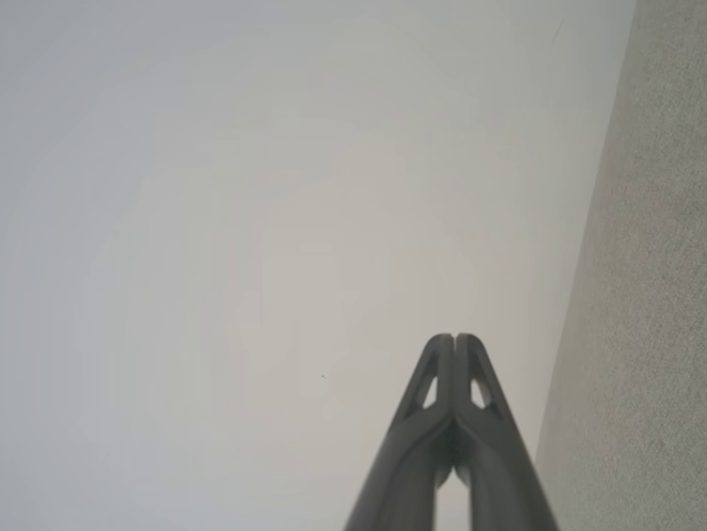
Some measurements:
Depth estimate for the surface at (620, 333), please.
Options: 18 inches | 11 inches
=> 11 inches
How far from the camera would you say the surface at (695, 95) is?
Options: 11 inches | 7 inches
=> 7 inches
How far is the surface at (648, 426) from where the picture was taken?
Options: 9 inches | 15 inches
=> 9 inches
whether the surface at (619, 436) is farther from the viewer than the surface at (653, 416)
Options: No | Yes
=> Yes
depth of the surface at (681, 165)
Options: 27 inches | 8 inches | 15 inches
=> 8 inches
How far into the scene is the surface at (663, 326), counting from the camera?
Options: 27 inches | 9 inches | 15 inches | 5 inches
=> 9 inches
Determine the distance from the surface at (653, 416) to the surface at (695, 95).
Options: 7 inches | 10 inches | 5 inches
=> 7 inches
